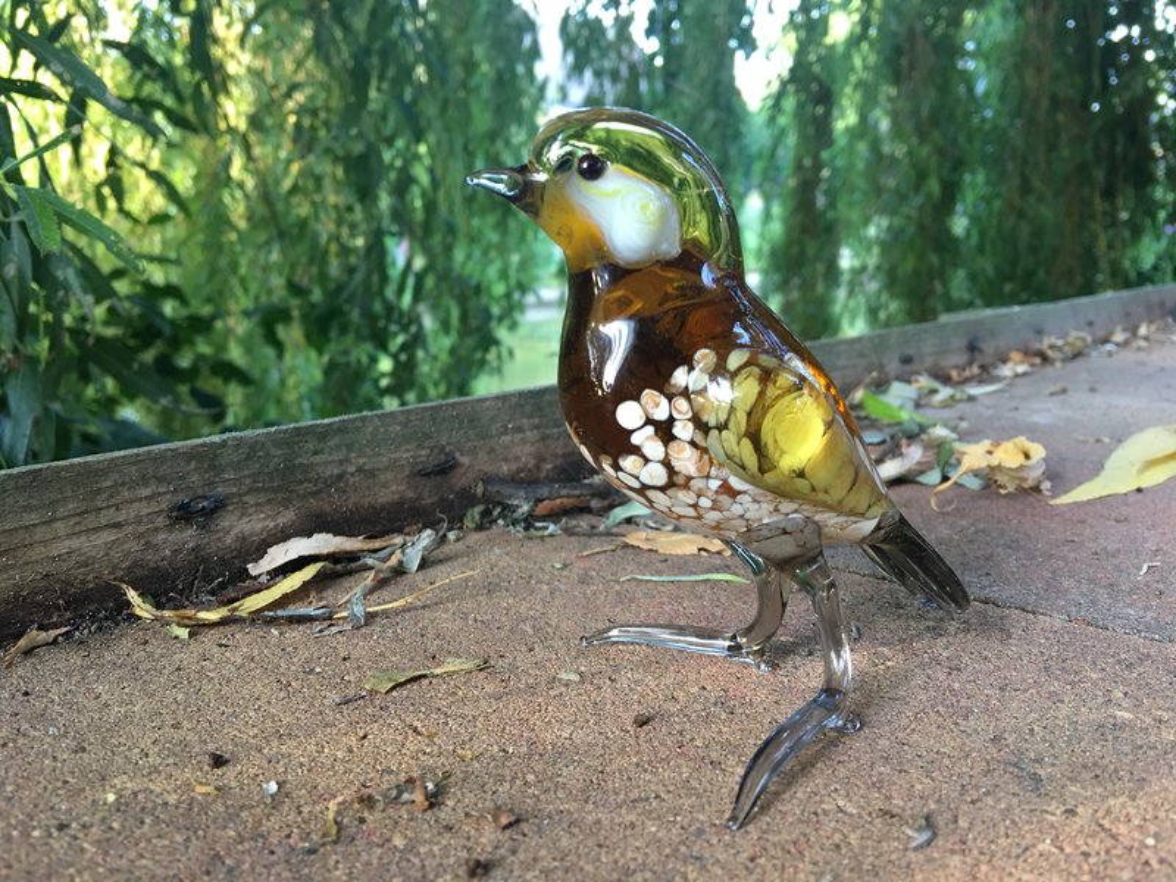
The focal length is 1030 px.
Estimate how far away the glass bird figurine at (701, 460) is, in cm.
17.4
